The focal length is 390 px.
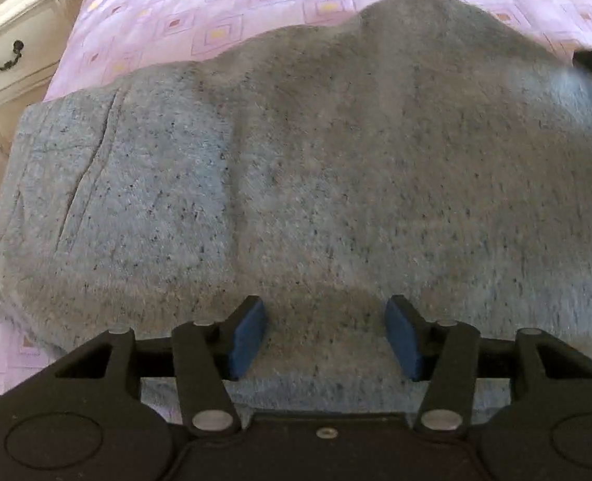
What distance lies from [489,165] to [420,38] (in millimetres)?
91

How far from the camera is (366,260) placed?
14.2 centimetres

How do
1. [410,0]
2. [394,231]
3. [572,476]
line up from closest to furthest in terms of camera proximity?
[572,476]
[394,231]
[410,0]

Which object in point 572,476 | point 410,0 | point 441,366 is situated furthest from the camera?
point 410,0

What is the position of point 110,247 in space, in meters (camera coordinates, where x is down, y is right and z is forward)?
(0.004, -0.082, 0.158)

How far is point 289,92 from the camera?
17.9cm

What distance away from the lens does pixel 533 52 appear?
18.2cm

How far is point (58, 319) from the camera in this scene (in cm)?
14.8

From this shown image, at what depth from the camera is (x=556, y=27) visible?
0.672ft

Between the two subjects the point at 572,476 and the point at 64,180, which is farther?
the point at 64,180

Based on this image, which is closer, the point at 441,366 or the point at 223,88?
the point at 441,366

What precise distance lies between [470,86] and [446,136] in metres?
0.039

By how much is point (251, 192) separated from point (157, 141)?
0.059 m

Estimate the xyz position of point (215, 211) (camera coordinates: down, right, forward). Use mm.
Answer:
(-12, -34, 159)

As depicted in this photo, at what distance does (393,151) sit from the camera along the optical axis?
0.167 metres

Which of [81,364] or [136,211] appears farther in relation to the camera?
[136,211]

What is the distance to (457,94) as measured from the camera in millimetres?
176

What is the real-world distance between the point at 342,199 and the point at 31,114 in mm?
227

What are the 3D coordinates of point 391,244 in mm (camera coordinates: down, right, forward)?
(2, 37, 147)

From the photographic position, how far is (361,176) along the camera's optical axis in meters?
0.162

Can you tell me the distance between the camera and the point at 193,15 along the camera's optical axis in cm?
26.7

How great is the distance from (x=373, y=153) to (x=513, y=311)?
90 millimetres

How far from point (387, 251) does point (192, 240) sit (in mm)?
78
